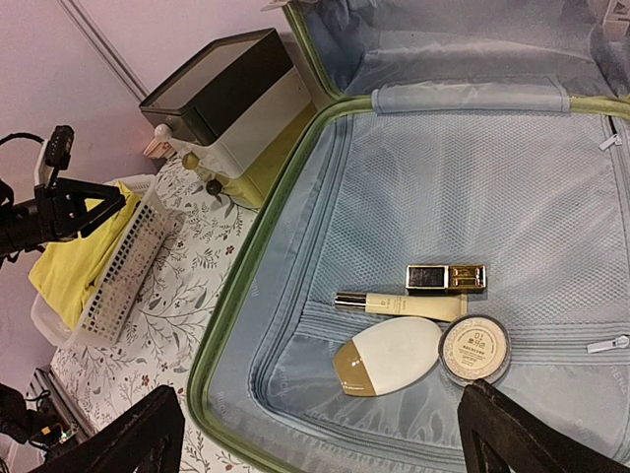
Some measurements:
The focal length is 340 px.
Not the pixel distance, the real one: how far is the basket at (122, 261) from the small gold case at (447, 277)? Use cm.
48.7cm
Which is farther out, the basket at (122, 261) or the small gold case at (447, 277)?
the basket
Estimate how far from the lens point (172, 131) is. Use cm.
47.1cm
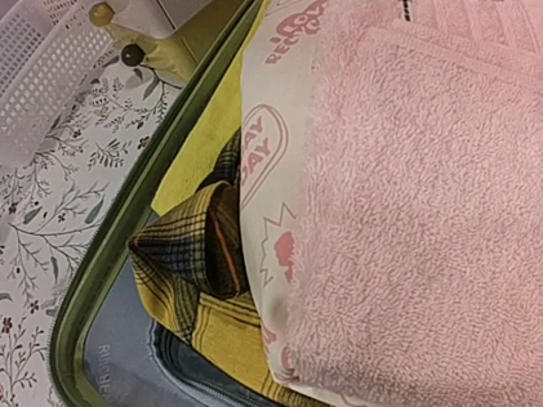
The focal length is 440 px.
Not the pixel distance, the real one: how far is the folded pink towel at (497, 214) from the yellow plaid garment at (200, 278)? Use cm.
10.8cm
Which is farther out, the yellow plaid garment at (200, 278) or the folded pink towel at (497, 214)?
the yellow plaid garment
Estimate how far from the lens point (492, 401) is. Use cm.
11.2cm
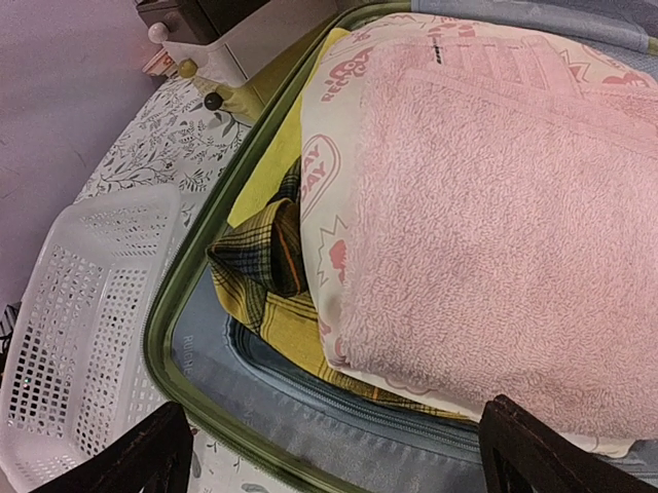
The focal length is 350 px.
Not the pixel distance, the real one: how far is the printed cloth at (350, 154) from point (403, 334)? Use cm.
8.7cm
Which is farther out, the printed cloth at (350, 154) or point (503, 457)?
the printed cloth at (350, 154)
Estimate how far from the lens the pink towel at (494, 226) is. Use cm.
11.8cm
